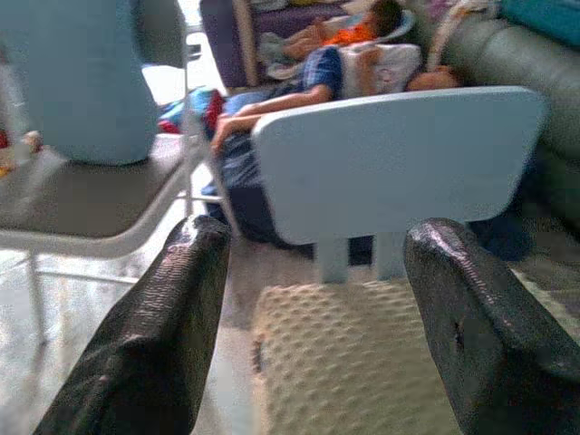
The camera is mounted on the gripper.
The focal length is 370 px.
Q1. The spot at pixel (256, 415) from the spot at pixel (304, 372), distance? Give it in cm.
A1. ~7.3 cm

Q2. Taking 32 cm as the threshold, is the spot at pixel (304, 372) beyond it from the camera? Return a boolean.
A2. true

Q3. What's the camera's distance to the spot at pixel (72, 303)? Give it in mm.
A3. ~1002 mm

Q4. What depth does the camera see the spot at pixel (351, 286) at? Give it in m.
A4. ~0.537 m

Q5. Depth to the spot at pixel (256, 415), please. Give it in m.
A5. ~0.421 m

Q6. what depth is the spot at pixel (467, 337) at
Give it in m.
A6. ~0.070 m

